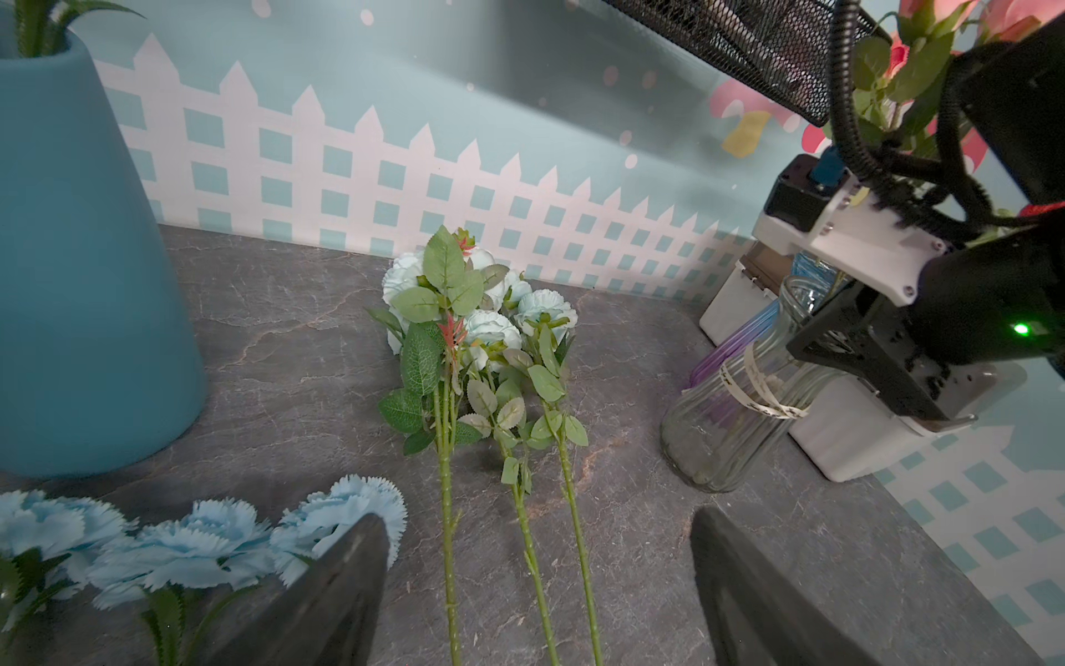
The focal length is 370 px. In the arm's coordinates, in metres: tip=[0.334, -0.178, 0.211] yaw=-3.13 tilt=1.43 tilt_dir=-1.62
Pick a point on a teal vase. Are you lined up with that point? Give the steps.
Teal vase: at (101, 364)
Where the gripper would land, going straight down: below the picture
Offset right in the picture ≈ -0.198 m
Offset up in the picture ≈ 0.097 m
Picture right, in the arm's axes = (cos(yaw), sin(yaw)) = (cos(-3.13), sin(-3.13)) = (-1.000, -0.012)
Picture up, in the arm's axes = (-sin(yaw), cos(yaw)) = (0.012, -1.000)
Move = offset right × picture right + offset up × picture up = -0.198 × (-1.000, -0.012) + 0.097 × (0.012, -1.000) = (0.199, -0.095) m
Goal = tip + move = (0.334, -0.178) + (0.199, -0.095) = (0.533, -0.273) m
Length of the move = √(0.199² + (-0.095)²) = 0.221 m
Lined up (within 0.02 m)? 0.221 ≥ 0.02, so no
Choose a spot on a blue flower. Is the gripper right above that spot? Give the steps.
Blue flower: at (312, 528)
Where the gripper would land, going straight down: below the picture
Offset right in the picture ≈ -0.077 m
Offset up in the picture ≈ 0.058 m
Picture right, in the arm's axes = (cos(yaw), sin(yaw)) = (cos(-3.13), sin(-3.13)) = (-1.000, -0.012)
Picture up, in the arm's axes = (-sin(yaw), cos(yaw)) = (0.012, -1.000)
Move = offset right × picture right + offset up × picture up = -0.077 × (-1.000, -0.012) + 0.058 × (0.012, -1.000) = (0.078, -0.057) m
Goal = tip + move = (0.334, -0.178) + (0.078, -0.057) = (0.412, -0.235) m
Length of the move = √(0.078² + (-0.057)²) = 0.097 m
Lined up (within 0.02 m)? 0.097 ≥ 0.02, so no
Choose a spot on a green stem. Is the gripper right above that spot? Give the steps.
Green stem: at (563, 454)
Where the gripper would land, going straight down: below the picture
Offset right in the picture ≈ 0.087 m
Offset up in the picture ≈ 0.155 m
Picture right, in the arm's axes = (cos(yaw), sin(yaw)) = (cos(-3.13), sin(-3.13)) = (-1.000, -0.012)
Picture up, in the arm's axes = (-sin(yaw), cos(yaw)) = (0.012, -1.000)
Move = offset right × picture right + offset up × picture up = 0.087 × (-1.000, -0.012) + 0.155 × (0.012, -1.000) = (-0.085, -0.156) m
Goal = tip + move = (0.334, -0.178) + (-0.085, -0.156) = (0.249, -0.334) m
Length of the move = √((-0.085)² + (-0.156)²) = 0.178 m
Lined up (within 0.02 m)? 0.178 ≥ 0.02, so no
